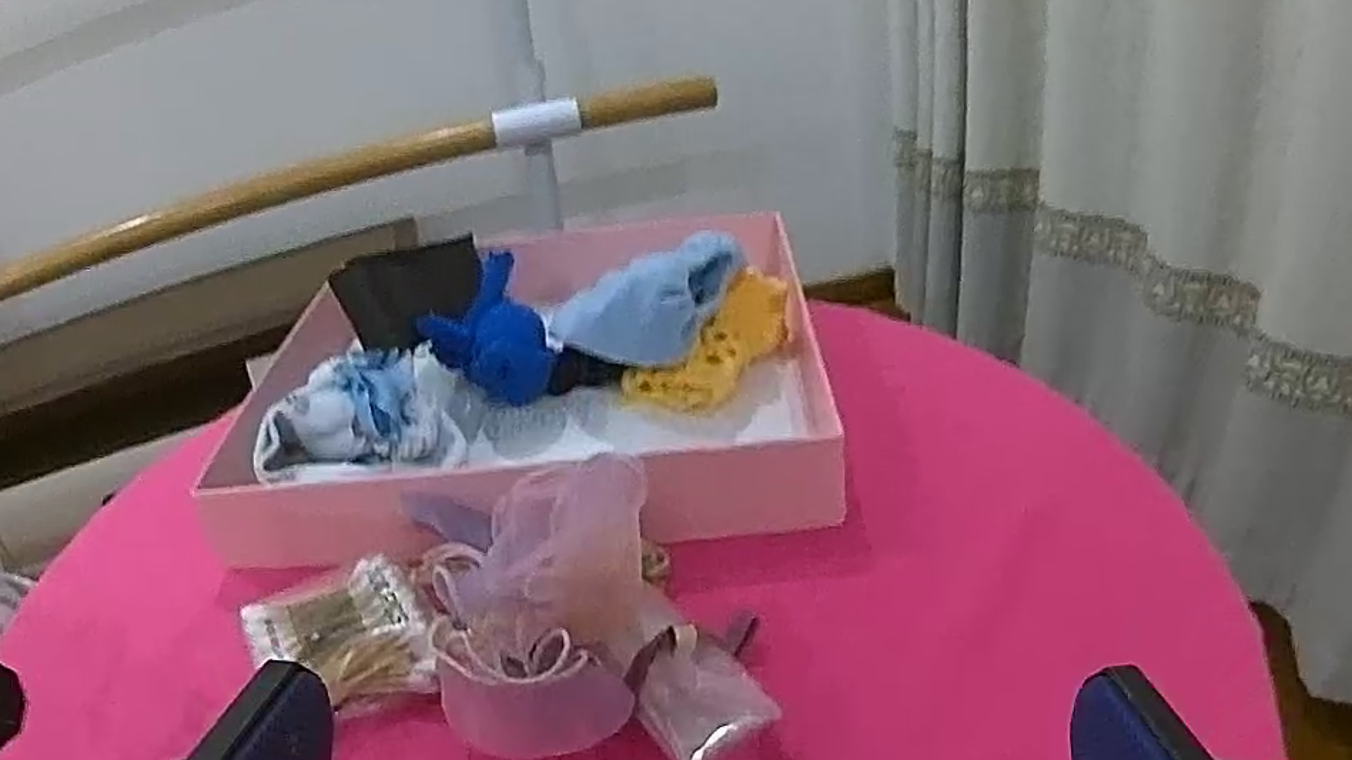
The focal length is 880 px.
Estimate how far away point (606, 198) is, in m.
1.686
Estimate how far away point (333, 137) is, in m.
1.428
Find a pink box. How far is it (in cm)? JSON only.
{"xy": [789, 484], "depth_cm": 34.7}
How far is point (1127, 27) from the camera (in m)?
1.035
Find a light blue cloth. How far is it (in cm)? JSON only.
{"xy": [646, 310], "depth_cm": 40.7}
